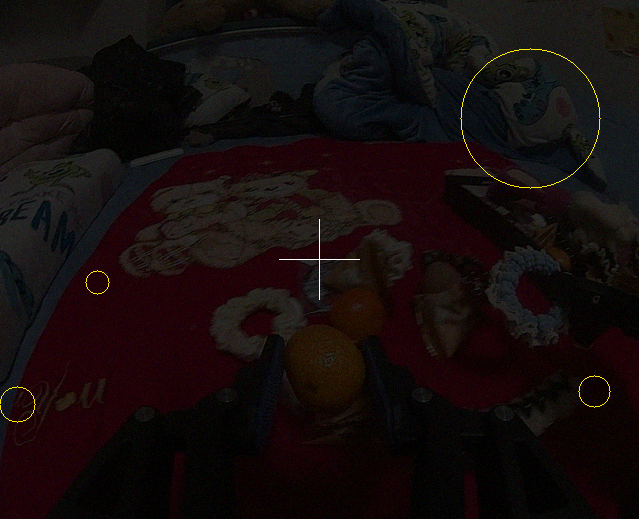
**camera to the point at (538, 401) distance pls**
11.3 centimeters

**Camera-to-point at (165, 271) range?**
23.9 centimeters

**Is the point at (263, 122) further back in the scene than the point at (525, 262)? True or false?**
true

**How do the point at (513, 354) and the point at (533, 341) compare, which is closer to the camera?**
the point at (533, 341)

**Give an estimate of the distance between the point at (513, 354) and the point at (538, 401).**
5.5 centimeters

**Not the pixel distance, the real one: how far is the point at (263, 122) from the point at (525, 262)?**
93.7 centimeters

